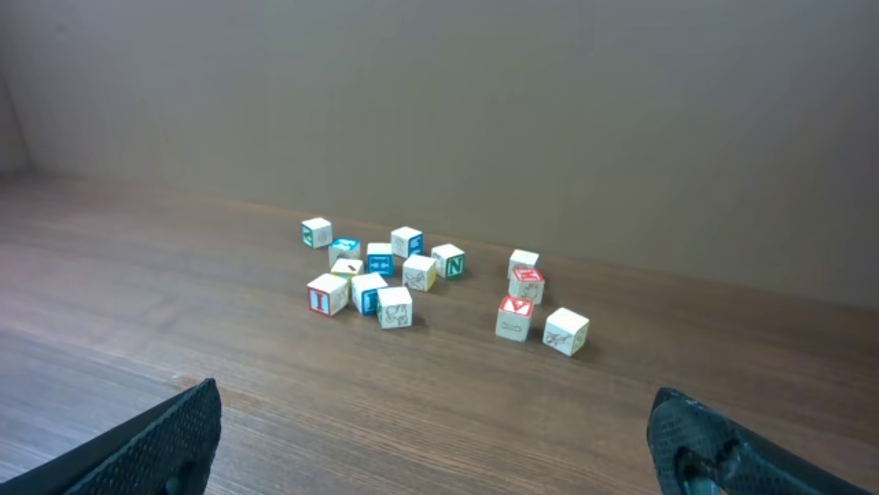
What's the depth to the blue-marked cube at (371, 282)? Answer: Roughly 46.7 cm.
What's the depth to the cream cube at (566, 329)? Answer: Roughly 41.4 cm.
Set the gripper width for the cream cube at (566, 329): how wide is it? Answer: Roughly 3.8 cm.
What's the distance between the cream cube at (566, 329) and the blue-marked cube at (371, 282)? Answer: Roughly 20.0 cm.
